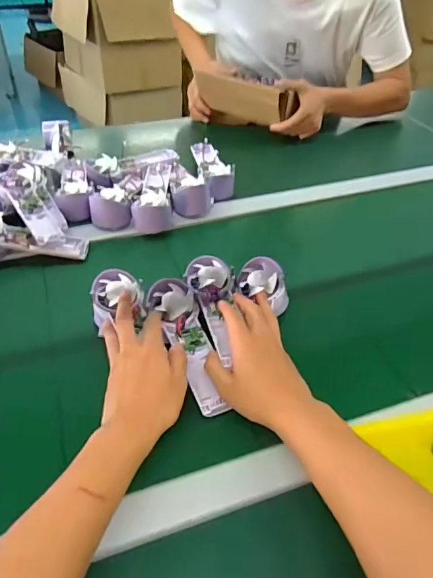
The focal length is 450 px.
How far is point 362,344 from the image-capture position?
3.165 ft

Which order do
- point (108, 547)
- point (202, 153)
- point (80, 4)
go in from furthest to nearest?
point (80, 4) > point (202, 153) > point (108, 547)

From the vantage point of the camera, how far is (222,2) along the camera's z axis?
975 millimetres

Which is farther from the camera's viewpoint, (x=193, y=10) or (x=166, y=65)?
(x=166, y=65)

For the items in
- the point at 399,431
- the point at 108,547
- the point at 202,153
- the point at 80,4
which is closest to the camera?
the point at 108,547

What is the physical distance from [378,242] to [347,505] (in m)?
0.780

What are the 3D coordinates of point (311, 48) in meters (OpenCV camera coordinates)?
(0.210, -0.532, 0.988)

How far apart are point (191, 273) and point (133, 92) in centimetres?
186.0

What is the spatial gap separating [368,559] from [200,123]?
930 mm

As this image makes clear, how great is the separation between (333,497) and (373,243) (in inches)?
30.37

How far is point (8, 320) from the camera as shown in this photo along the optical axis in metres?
0.625

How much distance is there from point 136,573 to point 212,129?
2.885 feet

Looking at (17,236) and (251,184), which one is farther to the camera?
(251,184)

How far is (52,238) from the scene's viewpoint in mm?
645

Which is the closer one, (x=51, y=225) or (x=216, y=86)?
(x=51, y=225)

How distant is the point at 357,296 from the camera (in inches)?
38.02

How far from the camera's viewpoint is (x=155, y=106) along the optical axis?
225.0cm

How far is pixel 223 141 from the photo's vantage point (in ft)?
3.474

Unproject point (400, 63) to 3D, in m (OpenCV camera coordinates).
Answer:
(0.413, -0.507, 1.006)

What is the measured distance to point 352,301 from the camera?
38.24 inches

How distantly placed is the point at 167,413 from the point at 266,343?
0.125 metres

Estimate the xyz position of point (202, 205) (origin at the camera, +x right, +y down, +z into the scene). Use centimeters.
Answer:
(-2.3, -13.8, 74.1)

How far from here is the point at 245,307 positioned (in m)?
0.516
